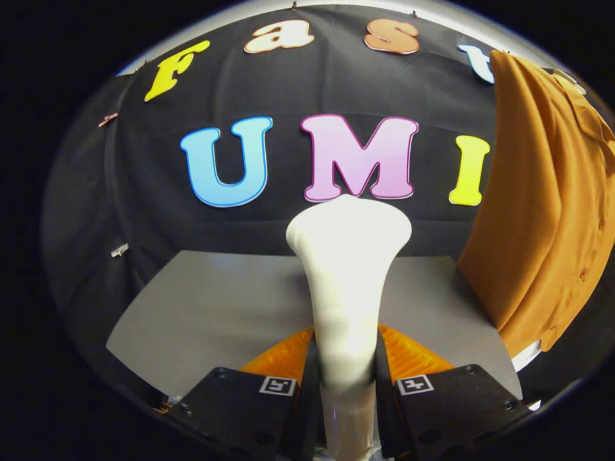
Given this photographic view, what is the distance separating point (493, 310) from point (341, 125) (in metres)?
0.624

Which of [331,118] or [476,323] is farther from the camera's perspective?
[331,118]

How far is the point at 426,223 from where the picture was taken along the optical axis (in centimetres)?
70.2

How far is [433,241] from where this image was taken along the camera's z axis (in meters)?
0.740

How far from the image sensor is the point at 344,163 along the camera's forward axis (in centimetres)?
60.8

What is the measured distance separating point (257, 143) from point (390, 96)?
0.445 m

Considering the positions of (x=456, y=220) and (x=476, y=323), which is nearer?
(x=476, y=323)

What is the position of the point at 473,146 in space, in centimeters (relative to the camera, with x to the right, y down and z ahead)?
(58.5, -37.6, 53.4)

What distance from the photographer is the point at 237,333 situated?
0.203 metres

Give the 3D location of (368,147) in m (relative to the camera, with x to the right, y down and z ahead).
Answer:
(0.176, -0.295, 0.578)

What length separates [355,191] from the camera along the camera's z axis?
64.9 cm

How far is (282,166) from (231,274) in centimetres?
43.5

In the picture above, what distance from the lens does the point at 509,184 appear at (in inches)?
4.81

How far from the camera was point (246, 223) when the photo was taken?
0.715 metres

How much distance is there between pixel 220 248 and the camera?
30.24 inches

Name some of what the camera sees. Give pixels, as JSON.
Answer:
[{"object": "white garment steamer", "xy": [346, 282]}, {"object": "black cloth wall", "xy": [125, 192]}, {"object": "orange-brown buttoned shirt", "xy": [548, 211]}]

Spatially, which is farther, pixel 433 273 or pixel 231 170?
pixel 231 170

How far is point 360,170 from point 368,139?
4.68 inches
